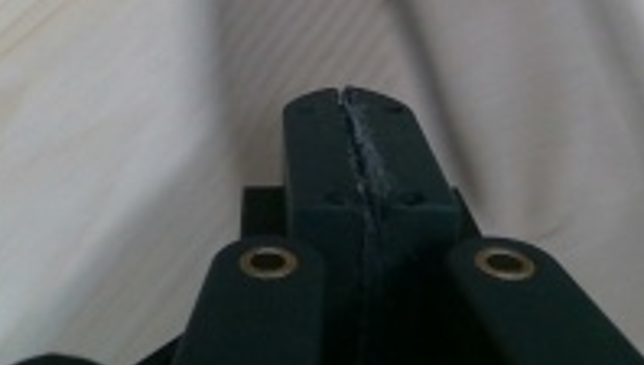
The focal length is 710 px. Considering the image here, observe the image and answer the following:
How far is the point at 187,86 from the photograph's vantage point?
13.8 cm

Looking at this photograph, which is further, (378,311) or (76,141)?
(76,141)

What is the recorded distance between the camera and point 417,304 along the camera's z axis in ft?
0.273

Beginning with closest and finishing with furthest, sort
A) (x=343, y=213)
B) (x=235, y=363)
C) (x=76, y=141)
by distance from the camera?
(x=235, y=363), (x=343, y=213), (x=76, y=141)

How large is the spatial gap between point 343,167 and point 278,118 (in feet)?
0.174

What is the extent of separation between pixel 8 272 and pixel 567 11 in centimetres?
12.4

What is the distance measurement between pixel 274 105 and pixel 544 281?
0.254 ft

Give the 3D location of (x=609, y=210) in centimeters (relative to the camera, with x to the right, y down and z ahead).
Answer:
(5.5, 0.5, 14.1)

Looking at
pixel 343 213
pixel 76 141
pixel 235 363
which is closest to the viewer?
pixel 235 363

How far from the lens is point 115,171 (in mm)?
132

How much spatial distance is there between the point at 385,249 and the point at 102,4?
0.091 metres

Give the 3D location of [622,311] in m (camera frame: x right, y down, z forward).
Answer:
(0.055, 0.023, 0.136)

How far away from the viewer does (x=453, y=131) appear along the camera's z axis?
14.2 cm

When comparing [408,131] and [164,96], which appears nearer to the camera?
[408,131]

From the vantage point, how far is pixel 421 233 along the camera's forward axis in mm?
82

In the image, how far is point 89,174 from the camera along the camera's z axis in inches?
5.18

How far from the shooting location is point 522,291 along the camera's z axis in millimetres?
71

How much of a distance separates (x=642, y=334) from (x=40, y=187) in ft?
0.374

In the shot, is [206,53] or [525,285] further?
[206,53]

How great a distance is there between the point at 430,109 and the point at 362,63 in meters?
0.017

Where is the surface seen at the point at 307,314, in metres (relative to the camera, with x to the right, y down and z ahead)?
(-0.001, 0.012, 0.067)

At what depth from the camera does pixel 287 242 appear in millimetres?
78

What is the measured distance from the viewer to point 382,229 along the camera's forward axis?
0.267 ft
